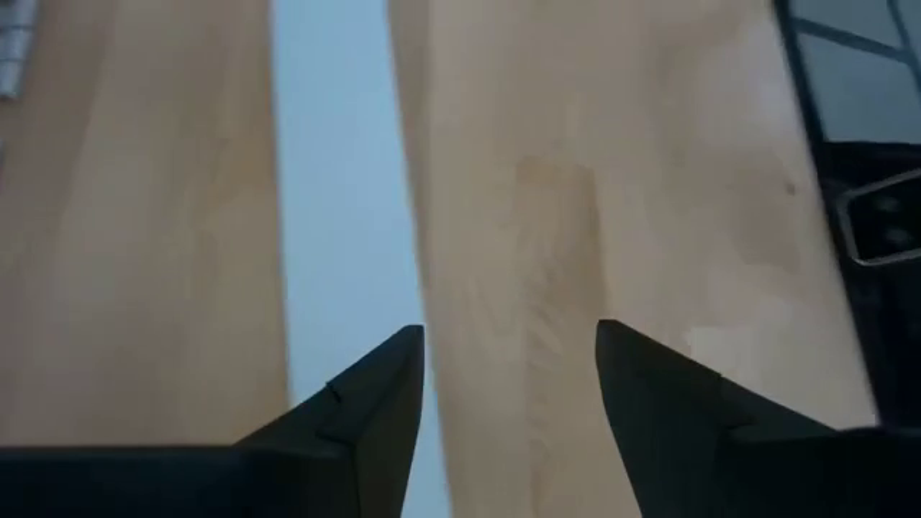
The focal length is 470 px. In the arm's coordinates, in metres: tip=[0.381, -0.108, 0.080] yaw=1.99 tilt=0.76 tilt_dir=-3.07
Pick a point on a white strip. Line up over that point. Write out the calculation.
White strip: at (338, 216)
Where the gripper would land: (427, 380)
Offset right in the picture: about -0.040 m
Offset up in the picture: about 0.064 m
Picture right, in the arm's axes = (cos(yaw), sin(yaw)) = (cos(1.99), sin(1.99)) = (-0.407, 0.913)
Picture up, in the arm's axes = (-sin(yaw), cos(yaw)) = (-0.913, -0.407)
Move = offset right * picture right + offset up * picture up = -0.040 * (-0.407, 0.913) + 0.064 * (-0.913, -0.407) = (-0.042, -0.063) m
New position = tip + move = (0.381, -0.108) + (-0.042, -0.063) = (0.339, -0.171) m
Distance to move = sqrt((-0.042)^2 + (-0.063)^2) = 0.076 m
Already lined up (within 0.02 m)? 0.076 >= 0.02, so no
